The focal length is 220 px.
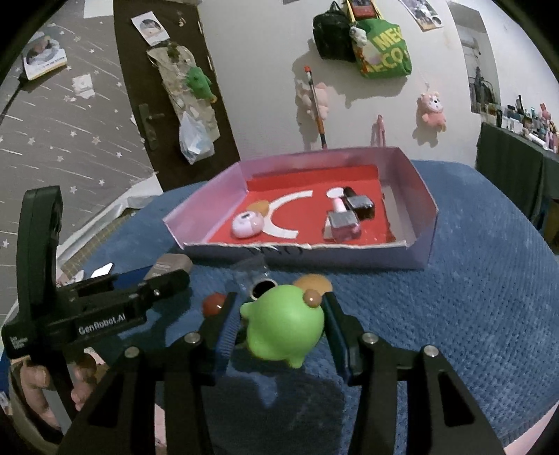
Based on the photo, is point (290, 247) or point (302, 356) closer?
point (302, 356)

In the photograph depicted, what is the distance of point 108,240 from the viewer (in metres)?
0.48

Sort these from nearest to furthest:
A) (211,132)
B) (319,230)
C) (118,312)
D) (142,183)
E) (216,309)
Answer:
(118,312)
(216,309)
(319,230)
(142,183)
(211,132)

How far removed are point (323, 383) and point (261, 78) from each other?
1.58m

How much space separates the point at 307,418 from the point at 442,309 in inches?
5.56

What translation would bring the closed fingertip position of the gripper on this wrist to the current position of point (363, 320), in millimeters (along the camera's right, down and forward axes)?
(68, 28, 33)

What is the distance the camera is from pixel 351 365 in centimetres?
6.4

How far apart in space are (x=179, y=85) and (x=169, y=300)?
49.35 inches

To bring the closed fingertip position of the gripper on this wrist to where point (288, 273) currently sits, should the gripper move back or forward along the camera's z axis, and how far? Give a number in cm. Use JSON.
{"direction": "forward", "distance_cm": 9.9}

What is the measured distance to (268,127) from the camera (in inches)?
53.96

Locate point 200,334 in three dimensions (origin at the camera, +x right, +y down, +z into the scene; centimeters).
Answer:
(-3.2, 3.7, 7.8)

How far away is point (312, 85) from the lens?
1.01 meters

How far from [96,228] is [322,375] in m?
0.87

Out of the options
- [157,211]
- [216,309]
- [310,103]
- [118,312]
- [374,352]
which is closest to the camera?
[374,352]

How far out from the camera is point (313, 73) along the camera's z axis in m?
1.03

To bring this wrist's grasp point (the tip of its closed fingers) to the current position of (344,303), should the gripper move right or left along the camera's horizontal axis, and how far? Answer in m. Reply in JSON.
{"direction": "right", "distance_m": 0.056}

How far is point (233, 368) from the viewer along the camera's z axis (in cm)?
15.3

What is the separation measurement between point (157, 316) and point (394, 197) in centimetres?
37.2

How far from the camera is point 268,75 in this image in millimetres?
1109

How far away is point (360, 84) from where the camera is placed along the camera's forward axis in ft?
3.22

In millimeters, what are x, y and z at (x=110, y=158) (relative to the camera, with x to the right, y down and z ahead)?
(-676, -339, 607)

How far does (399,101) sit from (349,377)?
1.47m

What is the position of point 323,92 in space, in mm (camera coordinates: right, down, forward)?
(263, -903, 1043)

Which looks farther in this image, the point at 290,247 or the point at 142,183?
the point at 142,183

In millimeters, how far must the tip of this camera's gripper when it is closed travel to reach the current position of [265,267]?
72

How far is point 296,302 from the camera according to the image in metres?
0.10

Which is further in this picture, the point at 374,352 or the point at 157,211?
the point at 157,211
